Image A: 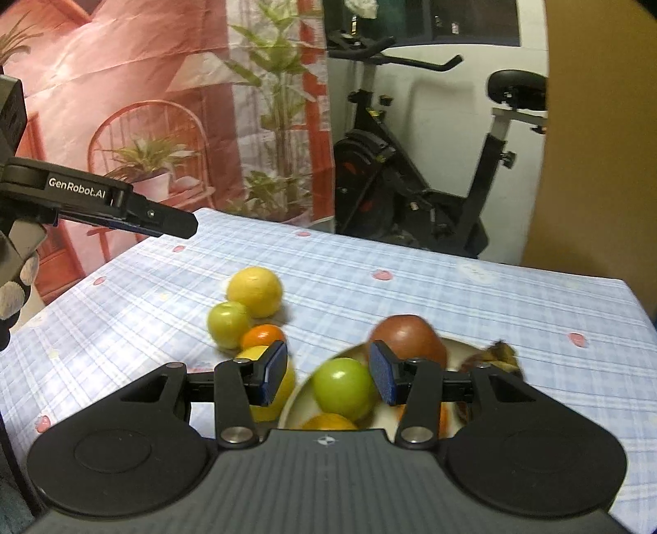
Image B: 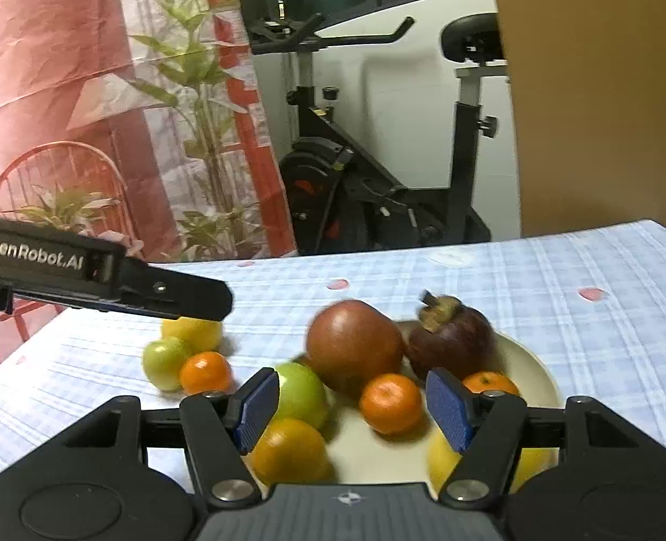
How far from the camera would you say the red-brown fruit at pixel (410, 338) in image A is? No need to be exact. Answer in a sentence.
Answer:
Its depth is about 0.21 m.
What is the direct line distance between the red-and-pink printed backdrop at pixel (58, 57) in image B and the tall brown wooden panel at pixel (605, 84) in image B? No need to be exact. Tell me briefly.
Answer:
Roughly 1.15 m.
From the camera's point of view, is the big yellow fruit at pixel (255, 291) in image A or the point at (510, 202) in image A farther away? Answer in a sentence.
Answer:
The point at (510, 202) in image A is the more distant one.
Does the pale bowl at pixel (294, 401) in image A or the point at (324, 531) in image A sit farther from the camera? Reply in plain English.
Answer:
Looks like the pale bowl at pixel (294, 401) in image A.
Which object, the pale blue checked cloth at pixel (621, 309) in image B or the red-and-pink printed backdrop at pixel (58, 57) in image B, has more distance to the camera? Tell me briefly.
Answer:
the red-and-pink printed backdrop
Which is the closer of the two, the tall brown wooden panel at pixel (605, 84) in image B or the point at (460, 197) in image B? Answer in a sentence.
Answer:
The tall brown wooden panel at pixel (605, 84) in image B is in front.
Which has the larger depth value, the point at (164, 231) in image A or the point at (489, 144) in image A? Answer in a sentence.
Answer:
My answer is the point at (489, 144) in image A.
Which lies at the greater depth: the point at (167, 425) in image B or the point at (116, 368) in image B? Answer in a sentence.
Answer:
The point at (116, 368) in image B is the farther one.
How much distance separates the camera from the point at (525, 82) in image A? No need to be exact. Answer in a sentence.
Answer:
The camera is 0.51 m from the point at (525, 82) in image A.
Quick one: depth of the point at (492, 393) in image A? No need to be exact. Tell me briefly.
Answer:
Close to 0.07 m.
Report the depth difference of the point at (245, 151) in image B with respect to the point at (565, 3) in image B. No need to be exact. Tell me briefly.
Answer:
0.83 m farther.
